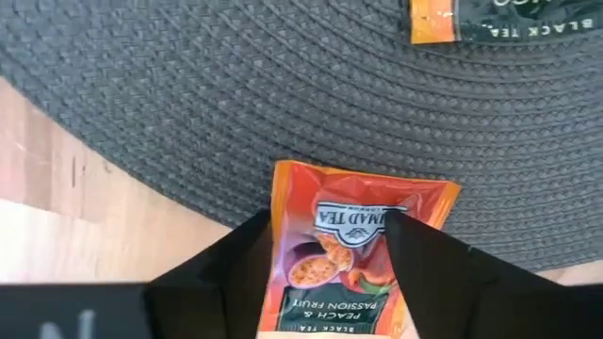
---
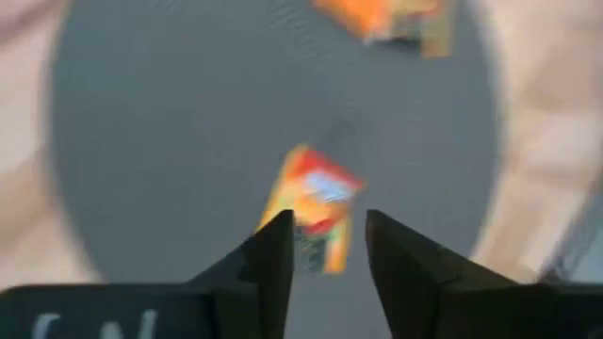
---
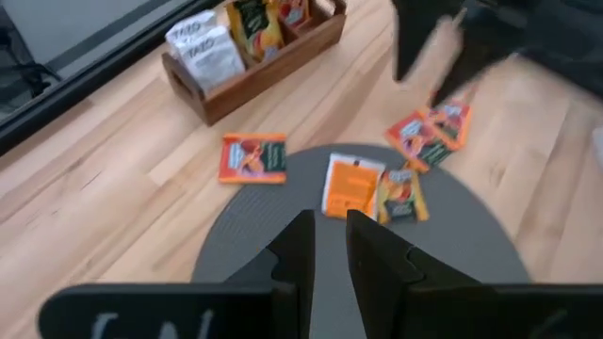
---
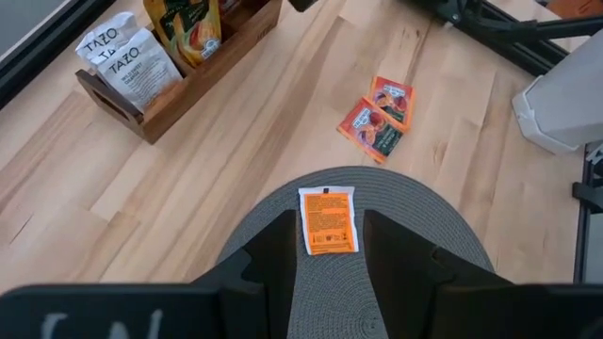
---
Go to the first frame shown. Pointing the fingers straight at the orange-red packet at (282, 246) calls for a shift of 17 mm left and 3 mm down.
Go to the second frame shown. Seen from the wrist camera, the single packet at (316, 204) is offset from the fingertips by 2 mm left.
